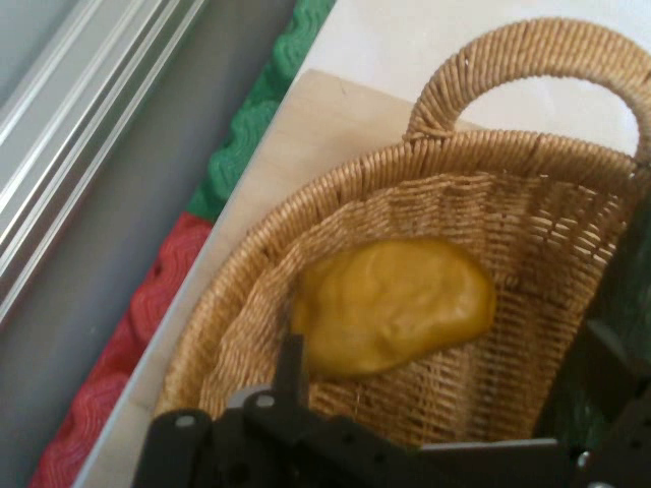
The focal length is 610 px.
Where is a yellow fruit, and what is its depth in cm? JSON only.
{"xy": [380, 304], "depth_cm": 25.3}
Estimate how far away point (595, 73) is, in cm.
22.3
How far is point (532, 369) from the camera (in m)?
0.29
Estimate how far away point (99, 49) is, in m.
0.47
